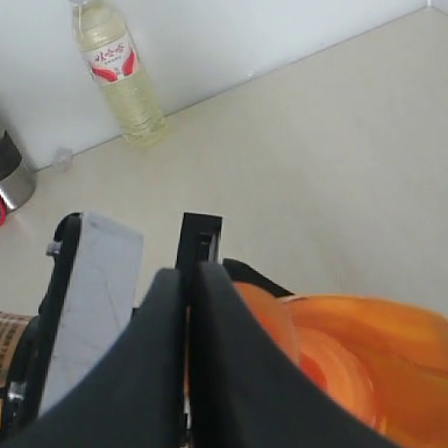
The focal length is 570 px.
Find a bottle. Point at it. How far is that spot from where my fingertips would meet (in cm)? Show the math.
Where the fingertips would meet: at (192, 312), depth ≈ 12.0 cm
Bottle: at (101, 35), depth ≈ 68.0 cm
Forward = object depth - fingertip depth = 68.0 - 12.0 = 56.0 cm
Right of the fingertips ≈ -11.0 cm
Down from the fingertips ≈ -17.9 cm
Straight-line distance = √(forward² + right² + down²) = √(56.0² + (-11.0)² + (-17.9)²) = 59.8 cm
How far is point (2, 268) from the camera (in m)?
0.65
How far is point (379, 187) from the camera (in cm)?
56.0
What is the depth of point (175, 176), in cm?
68.7
